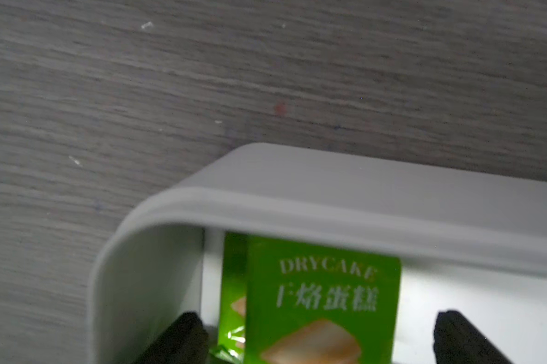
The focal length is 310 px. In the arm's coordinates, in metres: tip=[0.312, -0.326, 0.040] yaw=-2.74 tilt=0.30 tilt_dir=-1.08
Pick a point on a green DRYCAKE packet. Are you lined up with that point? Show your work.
Green DRYCAKE packet: pixel (322, 295)
Going straight down, the gripper lands at: (309, 333)
Gap right in the picture ≈ 0.004 m
Gap up in the picture ≈ 0.015 m
Picture right, in the arm's axes = (cos(yaw), sin(yaw)) = (cos(-2.74), sin(-2.74)) = (-0.920, -0.391)
Picture up, in the arm's axes = (-sin(yaw), cos(yaw)) = (0.391, -0.920)
Move = gap right × picture right + gap up × picture up = 0.004 × (-0.920, -0.391) + 0.015 × (0.391, -0.920) = (0.002, -0.015) m
Goal = tip + move = (0.312, -0.326) + (0.002, -0.015) = (0.314, -0.341) m
Distance to move = √(0.002² + (-0.015)²) = 0.015 m
Lined up (within 0.02 m)? 0.015 < 0.02, so yes
